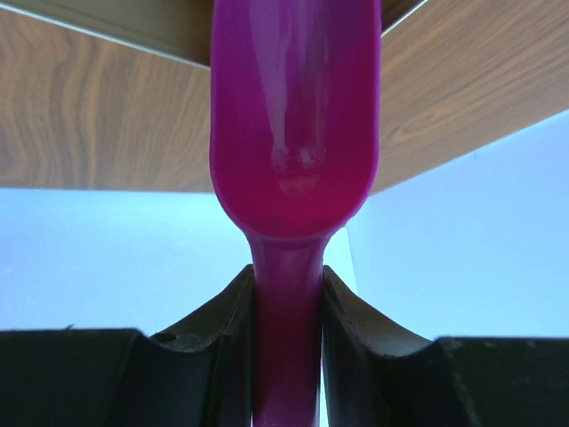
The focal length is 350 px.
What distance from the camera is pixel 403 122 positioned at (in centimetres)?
34.5

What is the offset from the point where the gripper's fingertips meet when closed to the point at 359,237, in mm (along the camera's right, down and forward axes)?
(129, 16, 506)

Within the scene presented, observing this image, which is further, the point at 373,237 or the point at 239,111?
the point at 373,237

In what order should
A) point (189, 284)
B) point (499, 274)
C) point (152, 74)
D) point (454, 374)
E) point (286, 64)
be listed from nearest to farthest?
point (454, 374), point (286, 64), point (152, 74), point (499, 274), point (189, 284)

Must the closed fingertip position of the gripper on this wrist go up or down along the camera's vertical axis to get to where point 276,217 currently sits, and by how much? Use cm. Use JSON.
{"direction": "up", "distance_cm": 1.8}

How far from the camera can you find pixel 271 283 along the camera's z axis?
4.24 inches

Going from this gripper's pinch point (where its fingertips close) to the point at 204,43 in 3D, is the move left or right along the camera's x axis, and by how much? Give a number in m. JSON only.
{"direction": "left", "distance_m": 0.031}

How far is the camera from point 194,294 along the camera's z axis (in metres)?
0.50

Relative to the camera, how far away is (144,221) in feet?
1.59

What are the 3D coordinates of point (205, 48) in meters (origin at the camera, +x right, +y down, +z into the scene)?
(-0.032, -0.064, 0.130)

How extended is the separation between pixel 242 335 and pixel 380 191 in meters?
0.55

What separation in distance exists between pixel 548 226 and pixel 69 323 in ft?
1.88

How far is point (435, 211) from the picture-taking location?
0.52m

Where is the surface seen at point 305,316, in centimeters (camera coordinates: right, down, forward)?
(0.4, 3.0, 10.9)

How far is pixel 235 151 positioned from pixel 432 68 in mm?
222

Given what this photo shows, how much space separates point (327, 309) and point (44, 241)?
44.6cm

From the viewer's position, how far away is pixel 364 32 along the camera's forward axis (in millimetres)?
98

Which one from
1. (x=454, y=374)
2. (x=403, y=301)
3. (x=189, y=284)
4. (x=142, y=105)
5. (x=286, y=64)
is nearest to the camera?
(x=454, y=374)

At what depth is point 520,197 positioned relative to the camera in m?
0.42

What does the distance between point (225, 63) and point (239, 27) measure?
0.01 meters

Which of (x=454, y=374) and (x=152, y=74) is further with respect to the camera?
(x=152, y=74)

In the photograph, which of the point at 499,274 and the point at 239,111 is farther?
the point at 499,274

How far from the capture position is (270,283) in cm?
10.8

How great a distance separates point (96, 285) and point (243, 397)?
1.396ft

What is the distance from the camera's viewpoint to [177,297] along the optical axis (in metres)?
0.49

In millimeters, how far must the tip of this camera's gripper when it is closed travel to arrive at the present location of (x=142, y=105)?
182

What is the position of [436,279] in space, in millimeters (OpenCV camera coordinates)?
(216, 90, 517)
